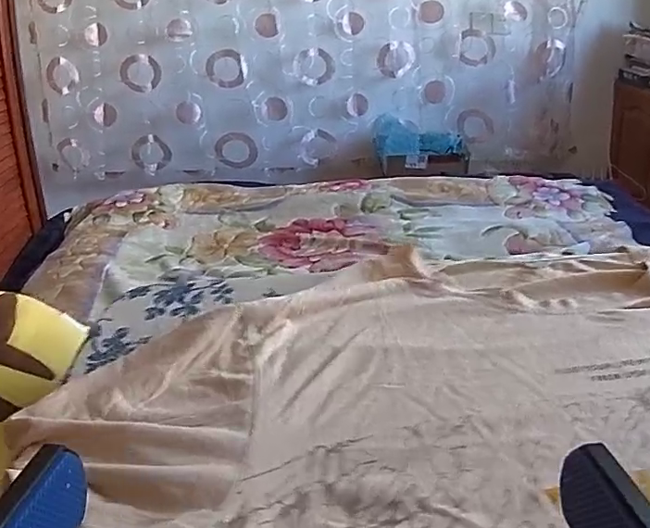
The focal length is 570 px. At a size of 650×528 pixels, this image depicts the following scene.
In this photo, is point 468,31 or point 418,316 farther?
point 468,31

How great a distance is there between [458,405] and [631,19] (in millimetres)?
2269

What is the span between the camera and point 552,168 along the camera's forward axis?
6.977 feet

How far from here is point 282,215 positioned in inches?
50.72

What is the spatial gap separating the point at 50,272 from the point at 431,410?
873mm

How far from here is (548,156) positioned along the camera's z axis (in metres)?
2.12

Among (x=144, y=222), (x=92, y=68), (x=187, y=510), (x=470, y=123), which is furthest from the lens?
(x=470, y=123)

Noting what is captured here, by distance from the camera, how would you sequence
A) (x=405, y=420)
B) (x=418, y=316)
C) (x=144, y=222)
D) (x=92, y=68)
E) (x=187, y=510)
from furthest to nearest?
1. (x=92, y=68)
2. (x=144, y=222)
3. (x=418, y=316)
4. (x=405, y=420)
5. (x=187, y=510)

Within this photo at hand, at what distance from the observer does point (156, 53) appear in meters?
1.88

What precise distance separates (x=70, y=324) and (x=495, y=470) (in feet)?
1.53

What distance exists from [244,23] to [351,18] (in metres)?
0.37

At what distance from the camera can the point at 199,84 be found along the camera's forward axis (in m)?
1.95

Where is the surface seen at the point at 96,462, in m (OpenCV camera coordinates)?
(-0.115, 0.099, 0.259)

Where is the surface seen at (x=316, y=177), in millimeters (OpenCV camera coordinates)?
(-33, -322, 2119)

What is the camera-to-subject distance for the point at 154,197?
1336 mm

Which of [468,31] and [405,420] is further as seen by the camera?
[468,31]

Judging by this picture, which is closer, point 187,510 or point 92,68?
point 187,510

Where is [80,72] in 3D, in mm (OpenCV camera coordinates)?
(-890, -708, 1877)

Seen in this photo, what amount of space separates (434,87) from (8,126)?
1480mm

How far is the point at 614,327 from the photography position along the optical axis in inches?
13.91

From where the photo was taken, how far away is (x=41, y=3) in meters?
1.74

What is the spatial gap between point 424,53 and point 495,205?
89.4 centimetres

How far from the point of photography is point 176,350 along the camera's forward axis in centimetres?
33.7
